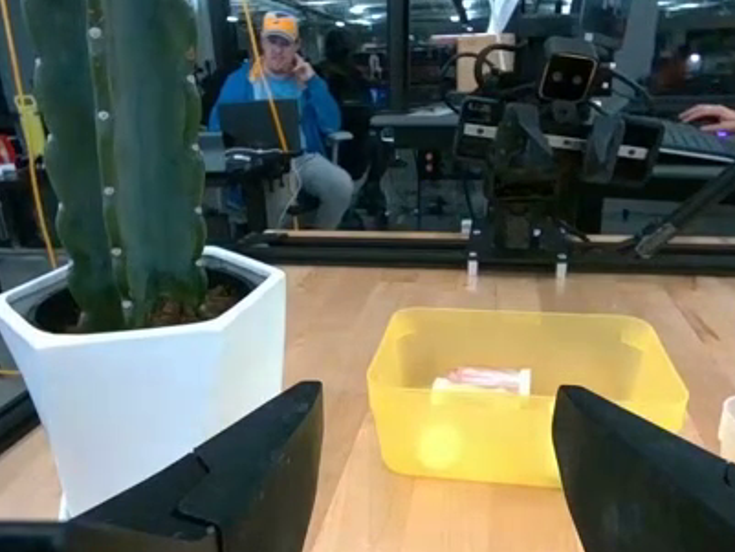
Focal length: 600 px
Query: Self-check: in my camera frame, up or down to aim at the yellow bin near (473, 435)?
Result: down
Query: Which way is the yellow bin near (473, 435) from the fingertips, left or right, and how far?
Result: 0.041 m right
Query: How far must I push the gripper forward so the fingertips line up with the yellow bin near (473, 435)?
Result: 0.214 m
